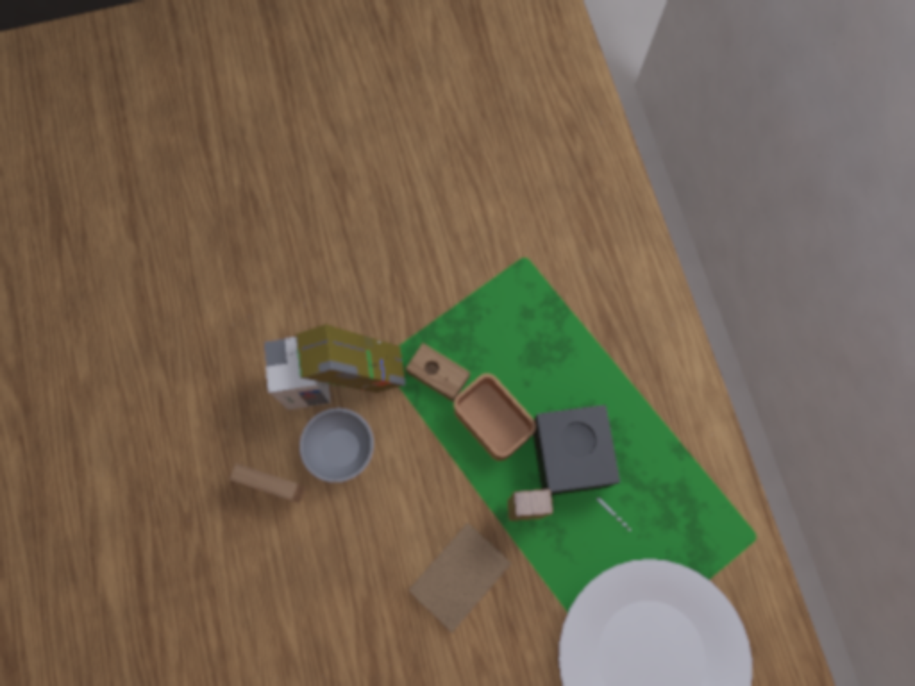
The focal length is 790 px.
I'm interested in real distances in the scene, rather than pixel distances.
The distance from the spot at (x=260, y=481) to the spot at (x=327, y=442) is 10.3 cm.
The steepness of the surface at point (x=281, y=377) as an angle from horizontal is 0 degrees.
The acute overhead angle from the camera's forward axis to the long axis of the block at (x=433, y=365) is 59 degrees.
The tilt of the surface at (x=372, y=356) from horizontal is 62 degrees.
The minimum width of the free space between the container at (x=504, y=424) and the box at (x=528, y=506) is 4.9 cm.
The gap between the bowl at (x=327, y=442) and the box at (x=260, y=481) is 1.9 cm.
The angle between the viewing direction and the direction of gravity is 15 degrees.
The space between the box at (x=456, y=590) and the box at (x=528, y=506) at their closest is 3.7 cm.
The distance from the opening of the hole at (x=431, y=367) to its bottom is 2.4 cm.
